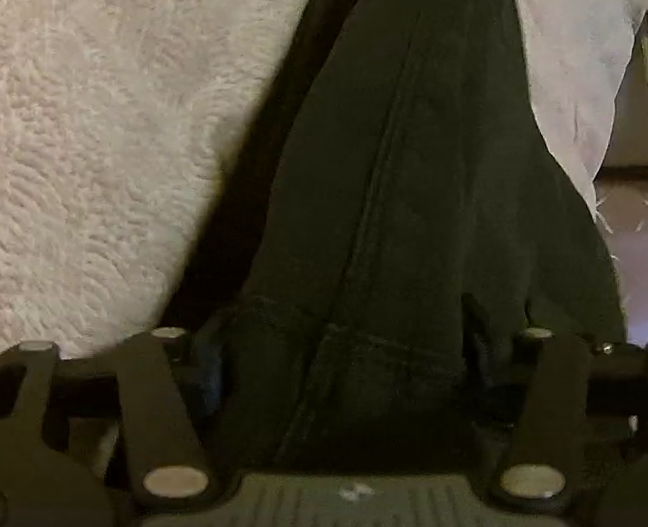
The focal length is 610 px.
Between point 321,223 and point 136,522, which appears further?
point 321,223

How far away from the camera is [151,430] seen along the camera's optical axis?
0.078 meters

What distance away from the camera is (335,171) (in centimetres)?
14.1

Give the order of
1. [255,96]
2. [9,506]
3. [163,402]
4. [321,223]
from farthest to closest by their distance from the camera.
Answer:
[255,96] > [321,223] > [163,402] > [9,506]

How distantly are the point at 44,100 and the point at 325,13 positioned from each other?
0.360 ft

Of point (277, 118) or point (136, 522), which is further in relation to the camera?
point (277, 118)

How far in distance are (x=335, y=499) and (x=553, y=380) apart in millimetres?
39

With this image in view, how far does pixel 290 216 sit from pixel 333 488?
0.079 metres

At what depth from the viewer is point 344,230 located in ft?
0.440

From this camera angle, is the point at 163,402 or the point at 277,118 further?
the point at 277,118

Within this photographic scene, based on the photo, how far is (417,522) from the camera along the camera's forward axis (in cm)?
6.1

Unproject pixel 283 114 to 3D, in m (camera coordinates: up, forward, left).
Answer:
(0.045, 0.184, 0.013)

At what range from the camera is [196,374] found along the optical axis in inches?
3.99

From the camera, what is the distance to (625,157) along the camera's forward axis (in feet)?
4.141

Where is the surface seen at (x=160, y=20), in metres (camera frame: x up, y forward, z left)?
(0.062, 0.147, 0.044)

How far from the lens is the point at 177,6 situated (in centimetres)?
15.1

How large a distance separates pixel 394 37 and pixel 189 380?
109 millimetres

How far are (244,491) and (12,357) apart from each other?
52mm

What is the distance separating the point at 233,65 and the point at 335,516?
0.454ft

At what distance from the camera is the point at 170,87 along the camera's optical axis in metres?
0.152

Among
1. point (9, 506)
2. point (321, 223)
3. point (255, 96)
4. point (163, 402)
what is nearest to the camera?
point (9, 506)

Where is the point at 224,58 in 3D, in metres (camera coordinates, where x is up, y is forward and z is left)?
(0.057, 0.166, 0.029)

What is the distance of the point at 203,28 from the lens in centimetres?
15.9
